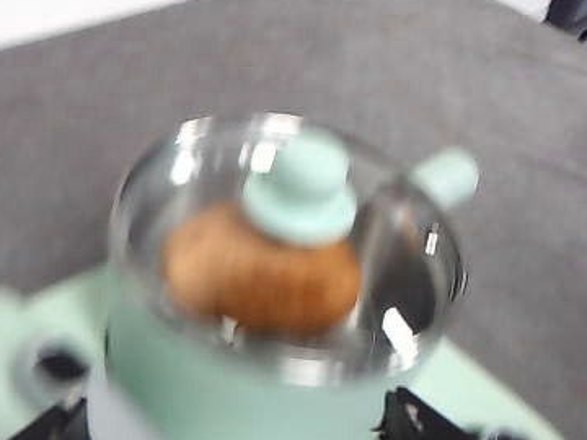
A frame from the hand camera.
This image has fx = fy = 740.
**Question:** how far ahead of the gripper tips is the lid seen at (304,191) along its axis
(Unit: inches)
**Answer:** 7.1 inches

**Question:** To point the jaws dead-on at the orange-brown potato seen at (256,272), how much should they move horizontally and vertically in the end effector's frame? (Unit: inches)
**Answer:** right: 0.3 inches, down: 2.3 inches

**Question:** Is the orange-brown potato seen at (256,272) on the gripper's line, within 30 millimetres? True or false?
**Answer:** false

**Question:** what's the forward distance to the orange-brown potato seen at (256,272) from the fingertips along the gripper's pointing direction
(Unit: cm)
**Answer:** 19.3 centimetres

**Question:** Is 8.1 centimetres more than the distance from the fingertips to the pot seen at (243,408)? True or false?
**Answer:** false

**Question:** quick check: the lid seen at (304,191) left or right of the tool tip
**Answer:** right

